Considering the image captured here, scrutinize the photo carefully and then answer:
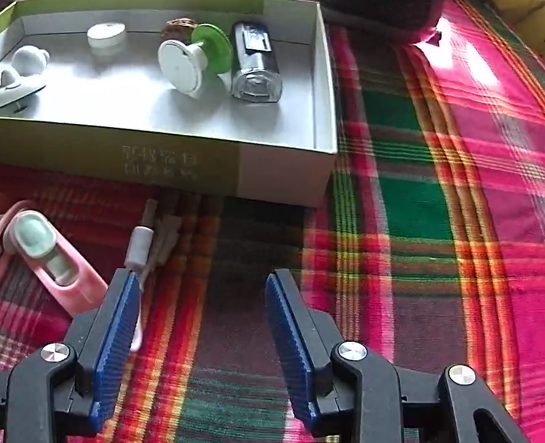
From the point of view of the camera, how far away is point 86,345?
0.251 ft

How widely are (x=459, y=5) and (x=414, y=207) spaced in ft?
1.19

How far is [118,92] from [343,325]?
17.7 centimetres

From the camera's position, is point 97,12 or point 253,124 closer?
point 253,124

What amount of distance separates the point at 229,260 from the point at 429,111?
0.543 feet

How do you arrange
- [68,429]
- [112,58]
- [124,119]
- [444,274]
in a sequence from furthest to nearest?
[112,58] > [124,119] > [444,274] > [68,429]

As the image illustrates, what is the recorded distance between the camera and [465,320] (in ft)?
0.49

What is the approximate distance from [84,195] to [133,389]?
93mm

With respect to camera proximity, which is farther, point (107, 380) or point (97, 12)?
point (97, 12)

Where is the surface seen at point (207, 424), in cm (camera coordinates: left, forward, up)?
(1.9, 11.6, -7.0)

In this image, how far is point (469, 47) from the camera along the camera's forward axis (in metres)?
0.30

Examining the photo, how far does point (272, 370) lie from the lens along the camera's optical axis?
13.1cm

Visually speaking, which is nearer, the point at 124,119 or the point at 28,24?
the point at 124,119

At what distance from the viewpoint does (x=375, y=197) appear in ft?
0.59

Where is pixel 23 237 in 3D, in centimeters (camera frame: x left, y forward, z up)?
(9.3, 12.2, -0.8)

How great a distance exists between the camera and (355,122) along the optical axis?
0.693 ft

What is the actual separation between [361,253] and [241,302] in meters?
0.06

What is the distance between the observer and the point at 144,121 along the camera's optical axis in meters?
0.19

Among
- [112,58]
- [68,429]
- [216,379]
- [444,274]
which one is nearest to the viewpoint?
[68,429]

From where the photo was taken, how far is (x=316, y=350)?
0.277ft

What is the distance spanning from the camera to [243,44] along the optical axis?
208mm

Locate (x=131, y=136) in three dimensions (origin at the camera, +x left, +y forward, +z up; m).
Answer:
(0.056, 0.141, 0.034)

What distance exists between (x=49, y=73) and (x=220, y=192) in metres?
0.16
